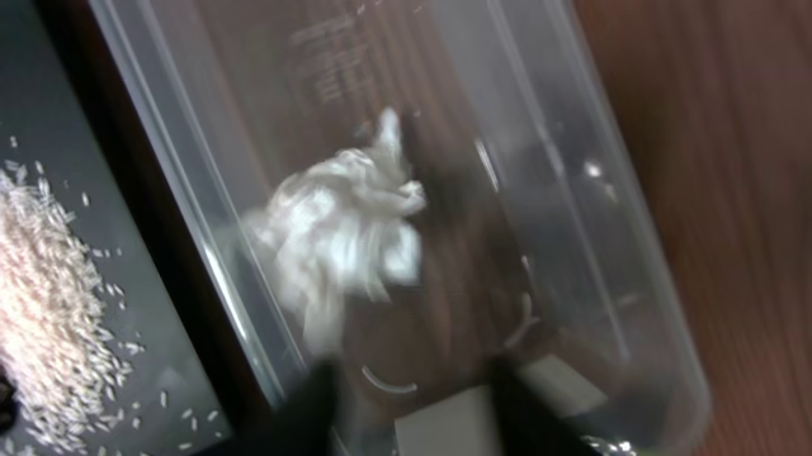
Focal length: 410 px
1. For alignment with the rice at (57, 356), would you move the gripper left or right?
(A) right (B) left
B
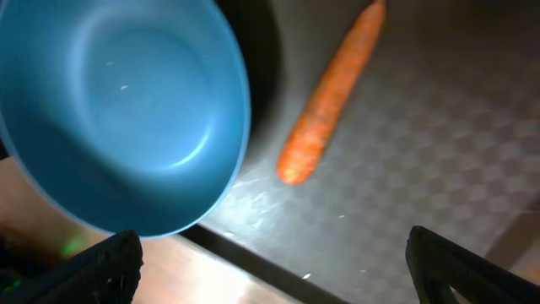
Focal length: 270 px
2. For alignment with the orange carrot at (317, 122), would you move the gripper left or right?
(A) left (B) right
B
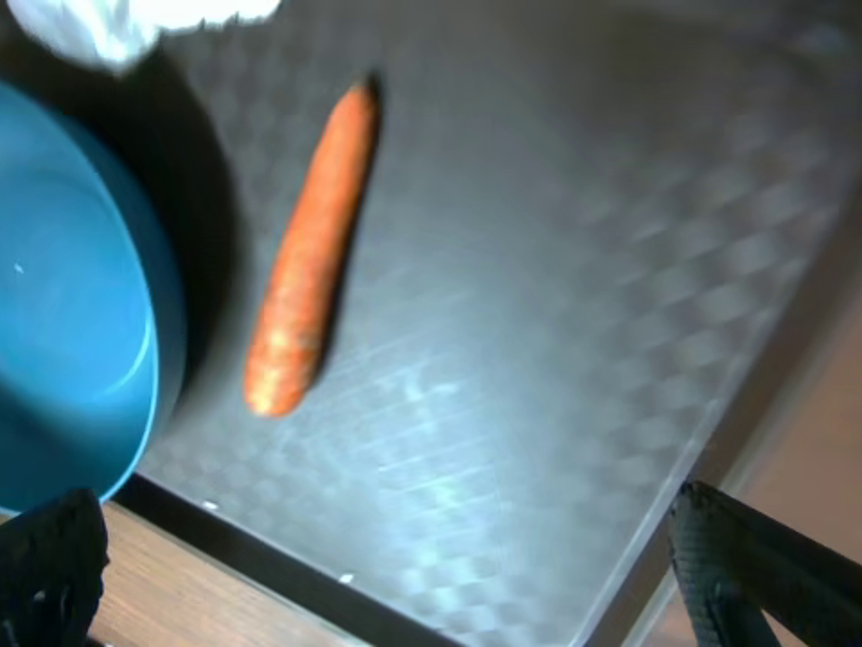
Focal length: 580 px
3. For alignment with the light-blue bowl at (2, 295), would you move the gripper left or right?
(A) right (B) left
B
